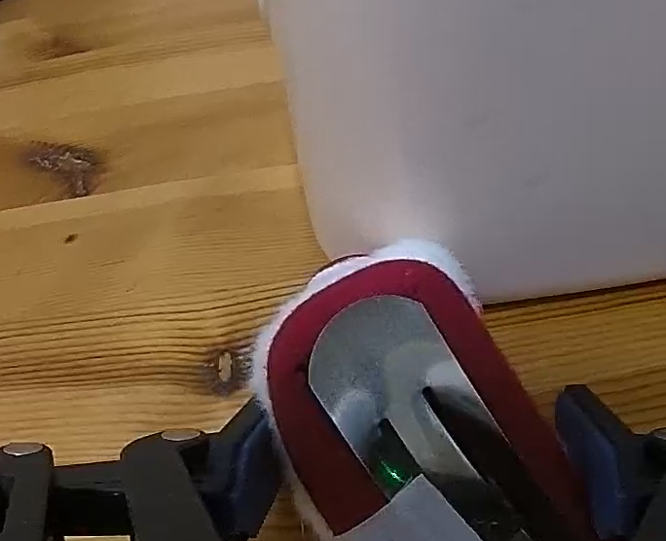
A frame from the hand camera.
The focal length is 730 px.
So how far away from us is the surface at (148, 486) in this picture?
Approximately 9.0 centimeters
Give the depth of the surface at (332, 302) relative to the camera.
Approximately 11.8 centimeters
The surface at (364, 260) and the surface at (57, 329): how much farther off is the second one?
Approximately 7.9 centimeters
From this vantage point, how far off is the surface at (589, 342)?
Approximately 18.0 centimeters
